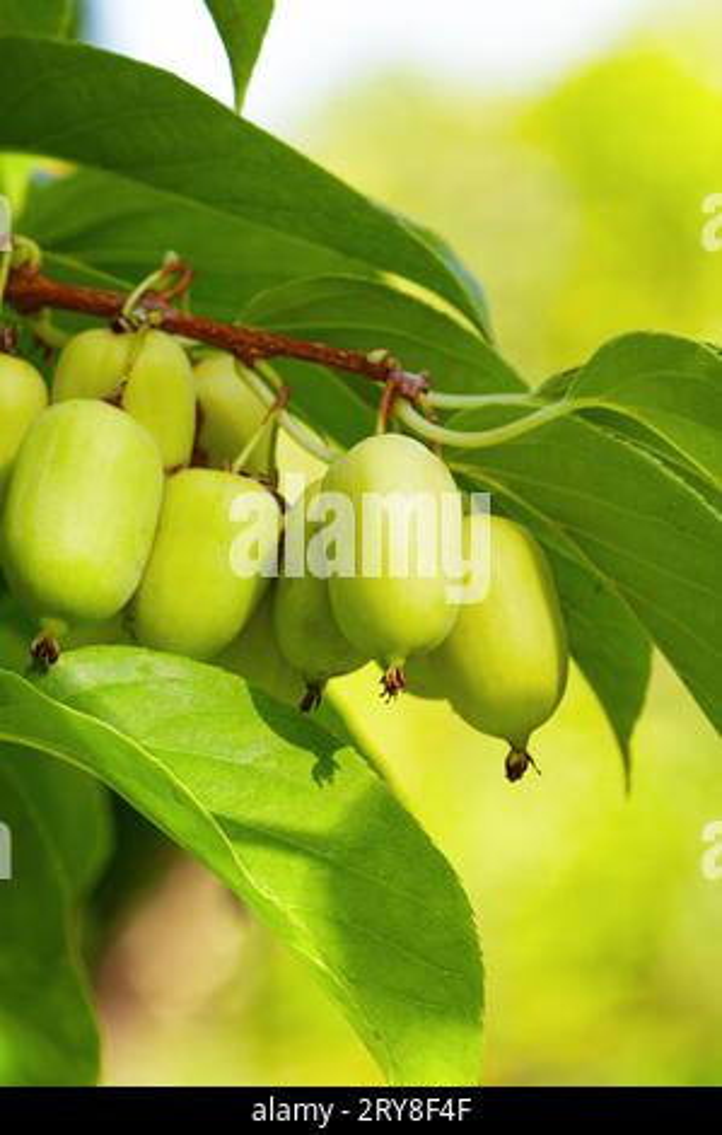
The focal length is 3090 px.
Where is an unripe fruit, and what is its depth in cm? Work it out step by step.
Position in the image: (508, 645)
Opposite edges: (510, 778), (513, 522)
Span in pixels = √((513 - 510)² + (778 - 522)²) = 256 px
True span ≈ 2.7 cm
Depth = focal length · true span / span in pixels = 3090 · 2.7 / 256 = 32.6 cm
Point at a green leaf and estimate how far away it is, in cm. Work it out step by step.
Position in the image: (160, 225)
Opposite edges: (25, 213), (368, 269)
Span in pixels = √((368 - 25)² + (269 - 213)²) = 348 px
True span ≈ 4.6 cm
Depth = focal length · true span / span in pixels = 3090 · 4.6 / 348 = 40.8 cm
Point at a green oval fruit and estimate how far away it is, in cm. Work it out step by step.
Position in the image: (397, 551)
Opposite edges: (392, 435), (394, 691)
Span in pixels = √((394 - 392)² + (691 - 435)²) = 256 px
True span ≈ 2.7 cm
Depth = focal length · true span / span in pixels = 3090 · 2.7 / 256 = 32.6 cm
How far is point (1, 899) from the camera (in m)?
0.42
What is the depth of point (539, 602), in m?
0.33
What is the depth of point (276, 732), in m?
0.33
